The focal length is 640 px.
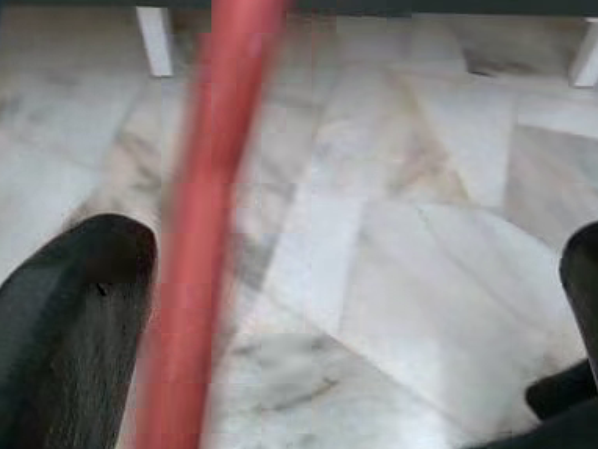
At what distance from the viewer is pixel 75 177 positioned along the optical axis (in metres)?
0.954

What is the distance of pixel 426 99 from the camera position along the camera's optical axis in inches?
41.18

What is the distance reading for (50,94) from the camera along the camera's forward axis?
1.031 m

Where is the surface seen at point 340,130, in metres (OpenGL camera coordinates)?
(0.066, 0.148, -1.008)

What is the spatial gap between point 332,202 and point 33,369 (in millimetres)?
886

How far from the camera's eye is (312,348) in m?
0.835

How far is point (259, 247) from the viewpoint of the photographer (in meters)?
0.905

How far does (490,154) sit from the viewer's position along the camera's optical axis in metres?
0.995

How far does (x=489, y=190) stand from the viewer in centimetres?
96.1

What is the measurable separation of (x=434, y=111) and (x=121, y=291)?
999 millimetres

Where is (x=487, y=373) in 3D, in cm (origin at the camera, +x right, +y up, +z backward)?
(24.4, -19.2, -82.3)

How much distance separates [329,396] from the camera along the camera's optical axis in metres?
0.803

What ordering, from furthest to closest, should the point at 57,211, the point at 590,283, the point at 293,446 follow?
the point at 57,211 → the point at 293,446 → the point at 590,283

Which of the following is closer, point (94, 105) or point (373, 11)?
point (373, 11)

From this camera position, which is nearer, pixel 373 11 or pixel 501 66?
pixel 373 11

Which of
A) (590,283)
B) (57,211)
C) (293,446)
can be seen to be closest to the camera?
(590,283)

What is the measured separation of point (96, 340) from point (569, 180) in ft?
3.291

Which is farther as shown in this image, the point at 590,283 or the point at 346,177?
the point at 346,177

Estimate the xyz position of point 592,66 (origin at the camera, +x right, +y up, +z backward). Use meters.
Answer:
(0.484, 0.261, -1.032)

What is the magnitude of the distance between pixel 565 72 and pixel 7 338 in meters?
1.166

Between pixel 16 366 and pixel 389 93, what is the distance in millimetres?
1030

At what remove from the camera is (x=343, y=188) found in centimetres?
95.7
